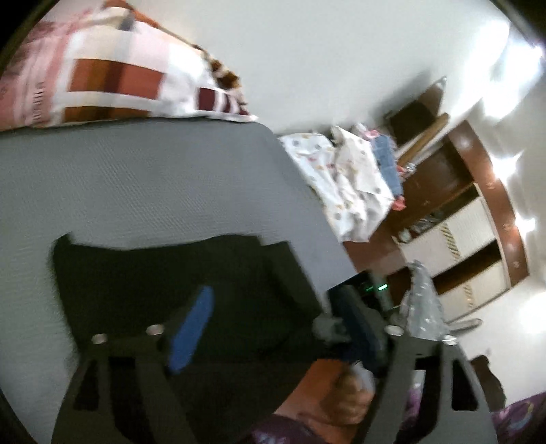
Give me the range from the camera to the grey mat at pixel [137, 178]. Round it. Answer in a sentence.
I'd estimate 24 cm.
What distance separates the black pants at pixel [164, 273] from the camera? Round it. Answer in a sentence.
That's 21 cm.
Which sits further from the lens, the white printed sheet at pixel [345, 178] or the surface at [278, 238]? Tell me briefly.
Looks like the white printed sheet at pixel [345, 178].
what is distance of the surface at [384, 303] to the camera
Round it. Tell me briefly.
Approximately 22 cm.
